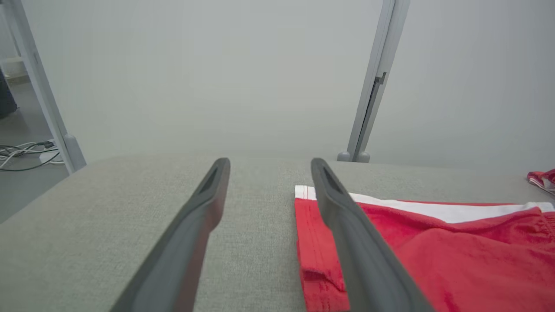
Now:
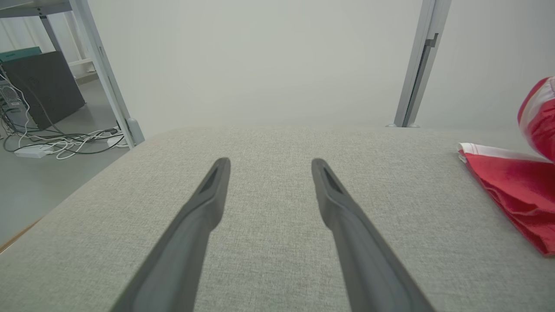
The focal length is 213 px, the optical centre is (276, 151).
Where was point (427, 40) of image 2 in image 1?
[377, 77]
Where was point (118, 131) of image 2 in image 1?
[53, 144]
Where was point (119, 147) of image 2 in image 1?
[53, 163]
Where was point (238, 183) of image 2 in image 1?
hidden
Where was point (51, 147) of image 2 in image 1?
out of view
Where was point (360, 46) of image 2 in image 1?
[316, 78]
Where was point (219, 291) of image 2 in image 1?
out of view
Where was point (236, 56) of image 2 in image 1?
[193, 77]
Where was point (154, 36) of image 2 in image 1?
[100, 48]
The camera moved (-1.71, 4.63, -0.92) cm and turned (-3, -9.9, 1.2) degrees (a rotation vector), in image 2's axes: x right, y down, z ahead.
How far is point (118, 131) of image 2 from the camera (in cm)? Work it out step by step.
Same point in image 1: (53, 144)
Lens distortion: too large to triangulate
Estimated depth ≈ 123.6 cm
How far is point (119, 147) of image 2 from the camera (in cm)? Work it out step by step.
Same point in image 1: (53, 163)
Lens distortion: too large to triangulate
Estimated depth ≈ 114.5 cm
